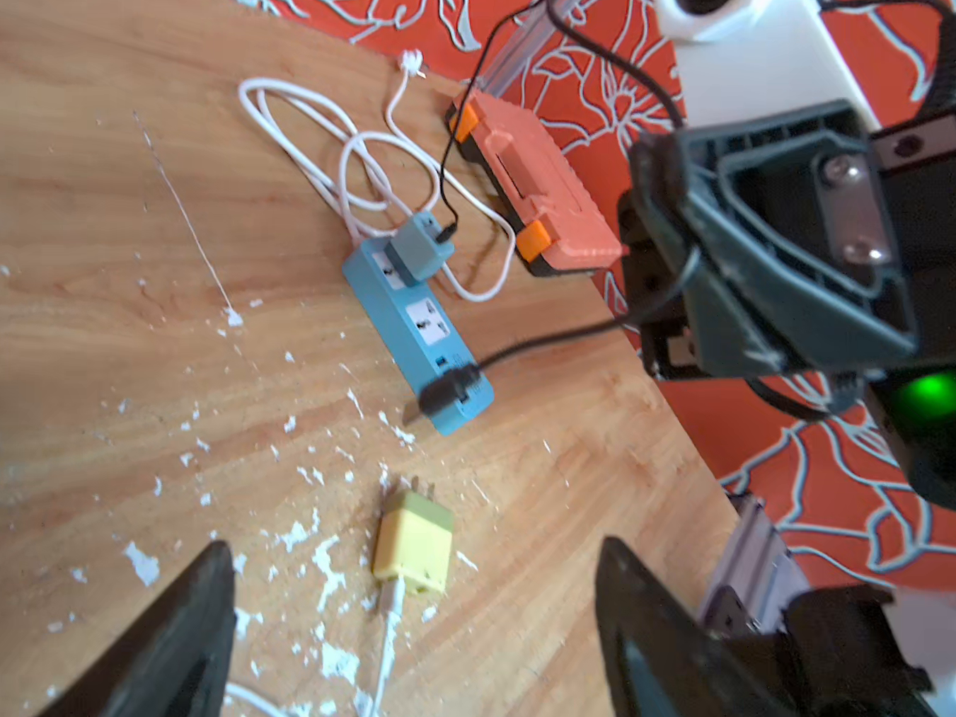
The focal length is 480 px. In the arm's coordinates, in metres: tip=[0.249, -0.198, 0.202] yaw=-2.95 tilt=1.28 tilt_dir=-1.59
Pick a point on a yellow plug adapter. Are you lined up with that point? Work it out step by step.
Yellow plug adapter: pixel (411, 541)
Where the gripper would land if lowered vertically: (166, 672)
Error right in the picture ≈ 0.111 m
Error up in the picture ≈ 0.062 m
Picture right, in the arm's axes = (cos(yaw), sin(yaw)) = (cos(-2.95), sin(-2.95)) = (-0.982, -0.190)
Picture up, in the arm's axes = (-sin(yaw), cos(yaw)) = (0.190, -0.982)
Move = error right × picture right + error up × picture up = 0.111 × (-0.982, -0.190) + 0.062 × (0.190, -0.982) = (-0.097, -0.082) m
New position = tip + move = (0.249, -0.198) + (-0.097, -0.082) = (0.152, -0.280) m
Distance to move = √((-0.097)² + (-0.082)²) = 0.127 m
Lined up (within 0.02 m)? 0.127 ≥ 0.02, so no
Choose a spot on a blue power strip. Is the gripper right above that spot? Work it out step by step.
Blue power strip: pixel (406, 313)
Where the gripper would land if lowered vertically: (166, 672)
Error right in the picture ≈ 0.101 m
Error up in the picture ≈ 0.217 m
Picture right, in the arm's axes = (cos(yaw), sin(yaw)) = (cos(-2.95), sin(-2.95)) = (-0.982, -0.190)
Picture up, in the arm's axes = (-sin(yaw), cos(yaw)) = (0.190, -0.982)
Move = error right × picture right + error up × picture up = 0.101 × (-0.982, -0.190) + 0.217 × (0.190, -0.982) = (-0.058, -0.232) m
New position = tip + move = (0.249, -0.198) + (-0.058, -0.232) = (0.191, -0.430) m
Distance to move = √((-0.058)² + (-0.232)²) = 0.239 m
Lined up (within 0.02 m)? 0.239 ≥ 0.02, so no
